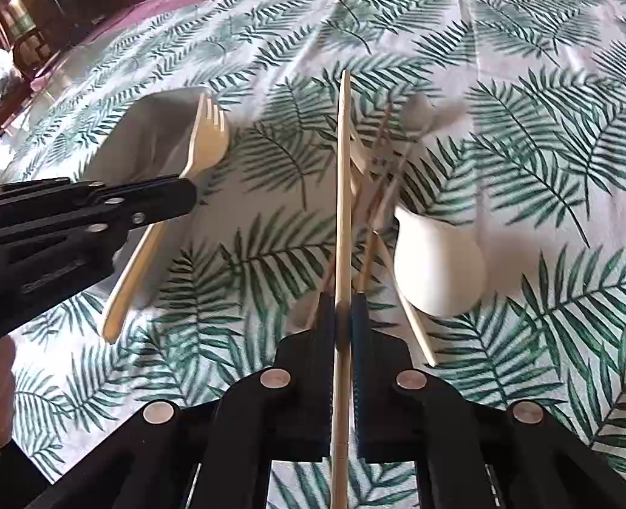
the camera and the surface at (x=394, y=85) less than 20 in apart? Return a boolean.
true

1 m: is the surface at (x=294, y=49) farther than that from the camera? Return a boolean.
false

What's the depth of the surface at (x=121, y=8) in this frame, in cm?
138.9 cm

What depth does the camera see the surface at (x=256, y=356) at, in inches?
9.2 in

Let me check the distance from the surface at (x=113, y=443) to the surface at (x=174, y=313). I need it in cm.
21.6 cm

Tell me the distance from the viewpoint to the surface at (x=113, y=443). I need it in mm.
61 mm

